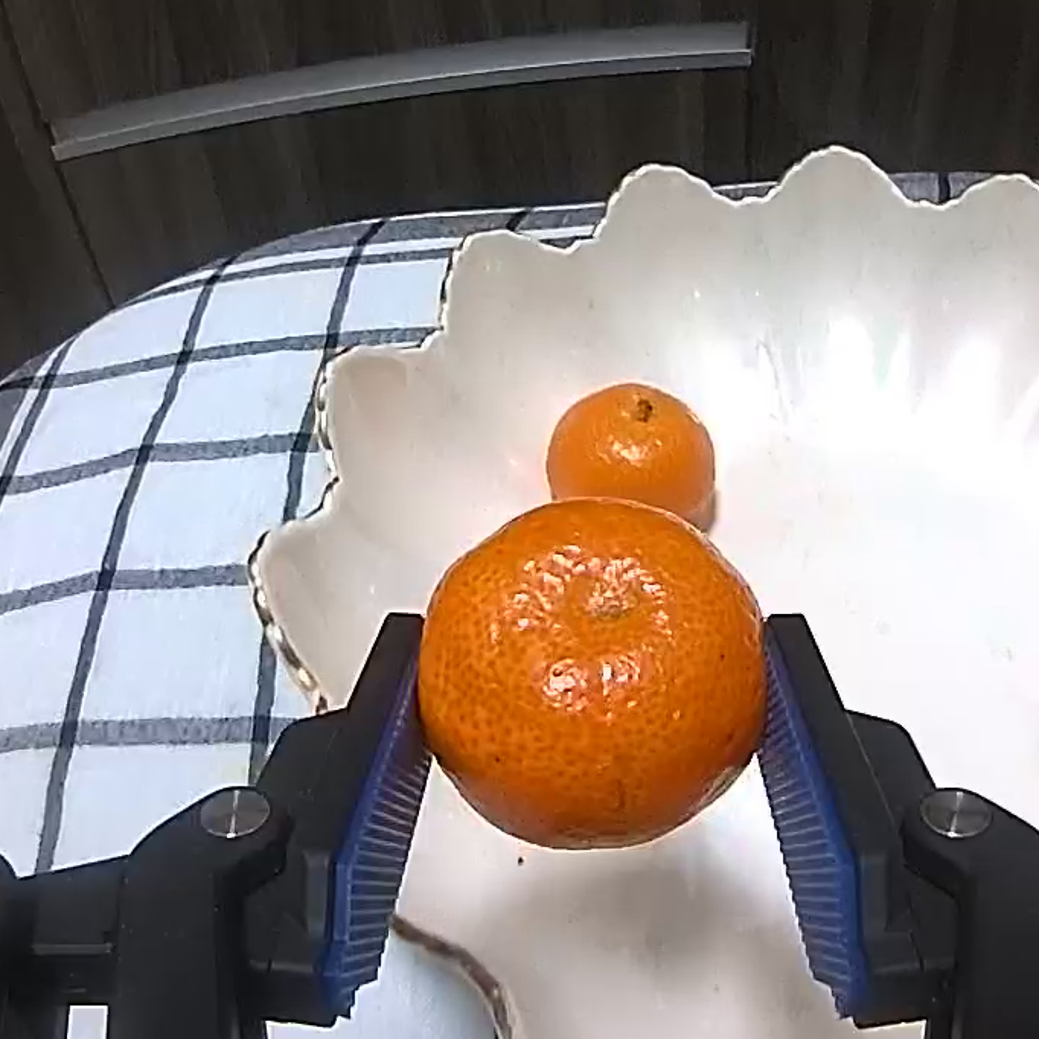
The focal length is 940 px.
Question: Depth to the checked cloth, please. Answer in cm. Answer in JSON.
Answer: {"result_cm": 23.8}

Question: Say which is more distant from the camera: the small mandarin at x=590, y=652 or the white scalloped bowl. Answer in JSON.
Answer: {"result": "white scalloped bowl"}

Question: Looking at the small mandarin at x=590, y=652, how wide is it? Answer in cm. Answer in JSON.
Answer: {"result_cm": 3.9}

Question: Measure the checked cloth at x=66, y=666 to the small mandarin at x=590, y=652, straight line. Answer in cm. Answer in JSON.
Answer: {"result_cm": 21.6}

